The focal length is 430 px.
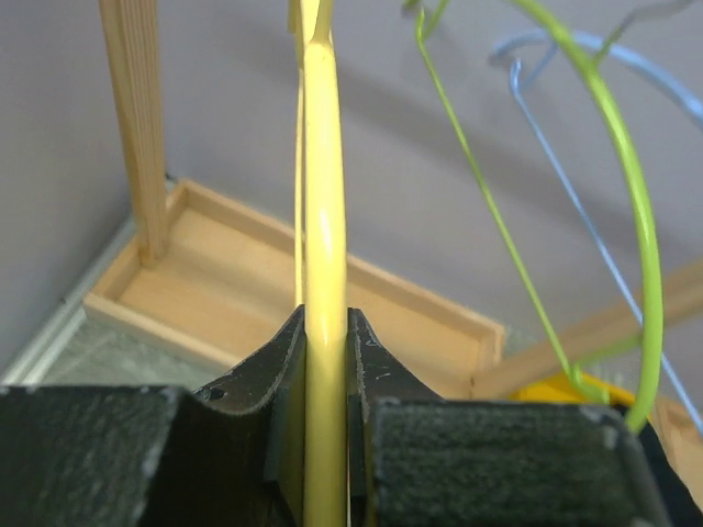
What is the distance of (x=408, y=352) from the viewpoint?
2.230ft

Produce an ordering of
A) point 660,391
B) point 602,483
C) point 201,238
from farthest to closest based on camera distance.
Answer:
point 660,391 → point 201,238 → point 602,483

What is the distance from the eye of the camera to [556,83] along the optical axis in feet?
1.471

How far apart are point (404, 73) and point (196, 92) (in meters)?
0.291

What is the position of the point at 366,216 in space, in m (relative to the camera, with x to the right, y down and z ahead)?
(0.026, -0.078, 0.680)

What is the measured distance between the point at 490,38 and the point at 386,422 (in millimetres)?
486

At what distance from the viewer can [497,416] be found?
0.107 ft

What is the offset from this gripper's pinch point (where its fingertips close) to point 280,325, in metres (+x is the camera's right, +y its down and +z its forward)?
(-0.096, 0.070, 0.486)

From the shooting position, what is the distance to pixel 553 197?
55.8 cm

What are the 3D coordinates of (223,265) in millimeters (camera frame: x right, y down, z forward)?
(-193, -2, 654)

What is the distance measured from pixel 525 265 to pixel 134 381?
0.578 metres

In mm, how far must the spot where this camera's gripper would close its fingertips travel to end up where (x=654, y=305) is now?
193

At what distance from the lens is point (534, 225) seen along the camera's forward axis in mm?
601

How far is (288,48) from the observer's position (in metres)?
0.502

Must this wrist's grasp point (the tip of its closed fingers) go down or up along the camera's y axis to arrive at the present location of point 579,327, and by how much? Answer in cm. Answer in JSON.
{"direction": "down", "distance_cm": 5.2}

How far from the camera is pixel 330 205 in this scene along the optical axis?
4.99 inches

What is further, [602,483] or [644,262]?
[644,262]

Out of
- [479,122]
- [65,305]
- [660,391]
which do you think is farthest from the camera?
[660,391]

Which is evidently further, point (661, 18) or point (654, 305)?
point (661, 18)

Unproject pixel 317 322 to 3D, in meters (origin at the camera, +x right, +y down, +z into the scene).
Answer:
(-0.009, 0.015, 0.117)

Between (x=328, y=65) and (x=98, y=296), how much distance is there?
494 millimetres

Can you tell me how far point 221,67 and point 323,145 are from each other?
489mm

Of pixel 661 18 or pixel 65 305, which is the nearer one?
pixel 661 18

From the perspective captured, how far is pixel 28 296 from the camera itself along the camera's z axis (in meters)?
0.510

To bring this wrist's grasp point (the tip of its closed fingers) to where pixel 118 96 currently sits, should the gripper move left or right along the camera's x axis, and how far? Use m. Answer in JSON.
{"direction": "left", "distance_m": 0.192}

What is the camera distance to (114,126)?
1.780ft
